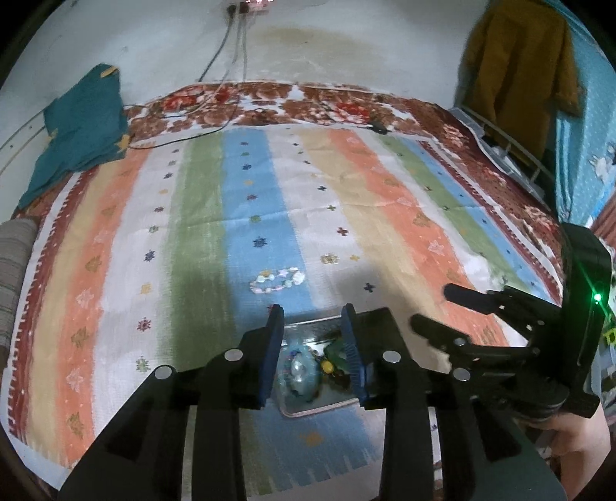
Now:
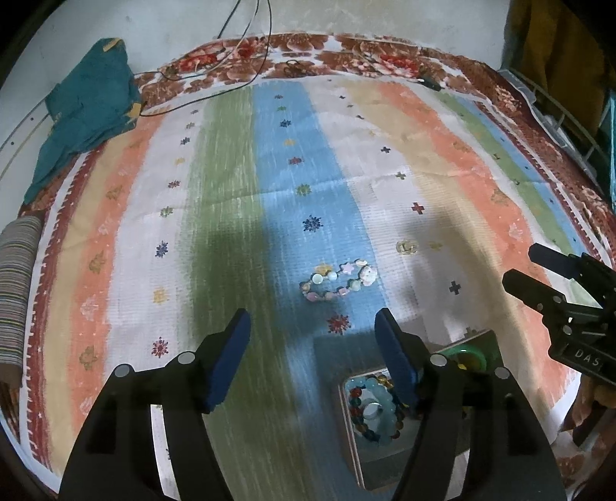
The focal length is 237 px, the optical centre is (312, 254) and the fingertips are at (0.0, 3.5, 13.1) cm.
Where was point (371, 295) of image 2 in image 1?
[300, 290]
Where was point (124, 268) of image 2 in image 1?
[117, 269]
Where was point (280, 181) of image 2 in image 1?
[238, 212]
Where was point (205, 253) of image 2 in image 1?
[182, 259]
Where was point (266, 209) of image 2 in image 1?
[227, 232]
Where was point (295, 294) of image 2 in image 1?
[244, 289]
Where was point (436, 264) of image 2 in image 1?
[354, 271]
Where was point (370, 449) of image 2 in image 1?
[297, 402]
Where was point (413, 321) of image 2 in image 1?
[333, 309]
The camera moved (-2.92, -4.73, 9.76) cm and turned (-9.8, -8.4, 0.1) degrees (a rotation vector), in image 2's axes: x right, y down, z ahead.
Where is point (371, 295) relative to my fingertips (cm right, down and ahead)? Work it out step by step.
In image 1: (300, 290)
Lens distortion: small
Without the rotation = (300, 290) rotated by (9.8, 8.4, -0.1) degrees = (335, 249)
Parallax in y = 249 − 295 = -46 px
Pixels from centre = 249 − 254 = -5 px
Depth = (focal length × move down − pixels from centre × move ahead) / parallax = (237 × (-4.73) − (-5) × 9.76) / (-46) = (-1121.01 − (-48.8)) / (-46) = -1072.21 / (-46) = 23.3 cm
Right of the camera ≈ 6.1 cm
Down from the camera ≈ 4.1 cm
From the fingertips = (right, down, depth) − fingertips = (6.1, 4.1, 23.3) − (0.0, 3.5, 13.1) = (6.1, 0.6, 10.2) cm
Between the fingers? no
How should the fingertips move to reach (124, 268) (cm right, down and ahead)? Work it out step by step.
In image 1: (117, 269)
Lens distortion: too large to triangulate
Depth by eye ≈ 23.3 cm
Right of the camera ≈ -24.0 cm
Down from the camera ≈ 1.8 cm
From the fingertips = (right, down, depth) − fingertips = (-24.0, 1.8, 23.3) − (0.0, 3.5, 13.1) = (-24.0, -1.7, 10.2) cm
Between the fingers? no
